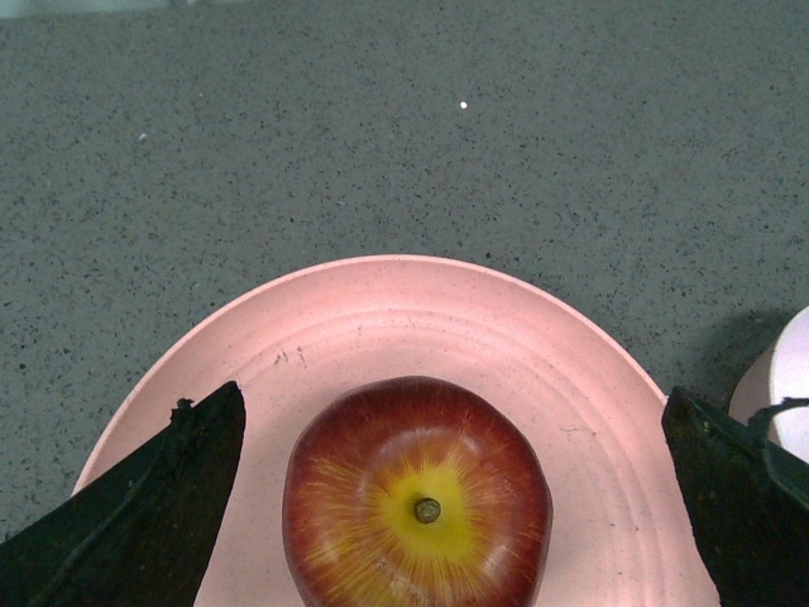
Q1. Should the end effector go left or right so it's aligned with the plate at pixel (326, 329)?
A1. left

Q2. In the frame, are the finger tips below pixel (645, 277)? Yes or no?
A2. yes

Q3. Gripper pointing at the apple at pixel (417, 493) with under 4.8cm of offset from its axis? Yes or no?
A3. yes

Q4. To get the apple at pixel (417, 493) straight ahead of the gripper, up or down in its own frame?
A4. down

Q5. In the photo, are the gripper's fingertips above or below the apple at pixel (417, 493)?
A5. above

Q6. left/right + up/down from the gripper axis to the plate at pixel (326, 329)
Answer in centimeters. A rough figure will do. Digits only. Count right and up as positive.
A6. -4, -4

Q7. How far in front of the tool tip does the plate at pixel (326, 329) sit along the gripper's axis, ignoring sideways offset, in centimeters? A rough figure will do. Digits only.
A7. 10

